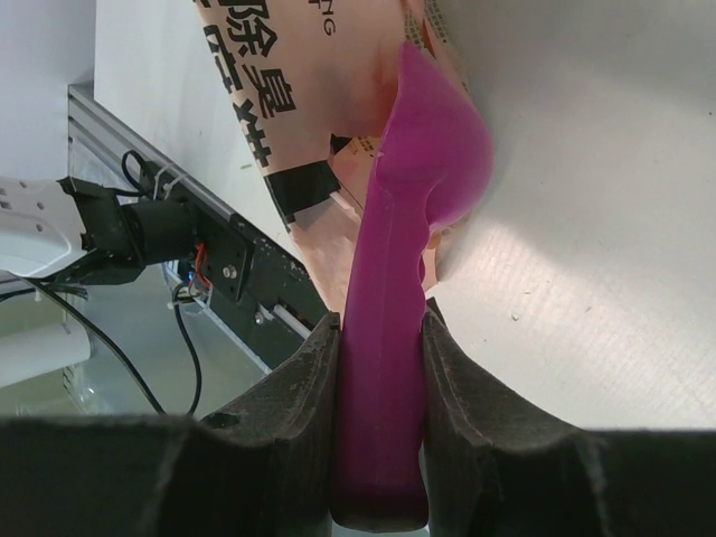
(1) depth from camera for pixel (449, 312)
A rough figure will do. Answer in a sentence.
Solution: Pixel (449, 312) lies at roughly 0.34 m from the camera.
(2) How far from the camera would you say pixel (198, 179) is? A rough figure will do. Answer in a sentence.
Solution: The distance from the camera to pixel (198, 179) is 0.51 m.
(3) Find the distance between pixel (553, 479) and pixel (571, 38). A rough figure will do. Answer in a sentence.
Solution: Pixel (553, 479) and pixel (571, 38) sit about 0.27 m from each other.
(4) How far is pixel (449, 312) away from pixel (643, 112)? A rough figure will do. Answer in a sentence.
Solution: As the crow flies, pixel (449, 312) to pixel (643, 112) is 0.17 m.
